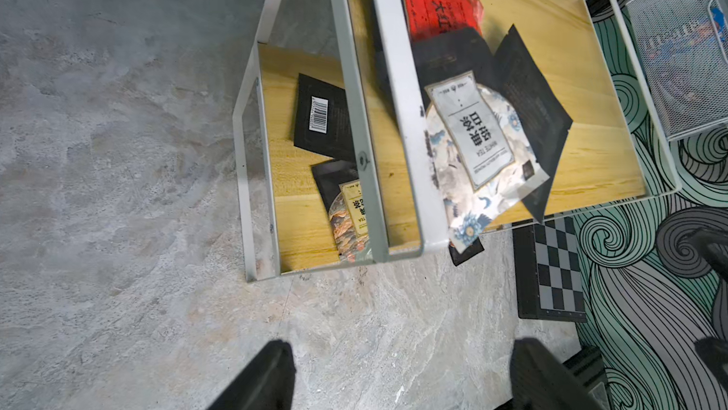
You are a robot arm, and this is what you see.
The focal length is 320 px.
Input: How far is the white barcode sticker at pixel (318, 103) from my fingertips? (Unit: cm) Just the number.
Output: 26.2
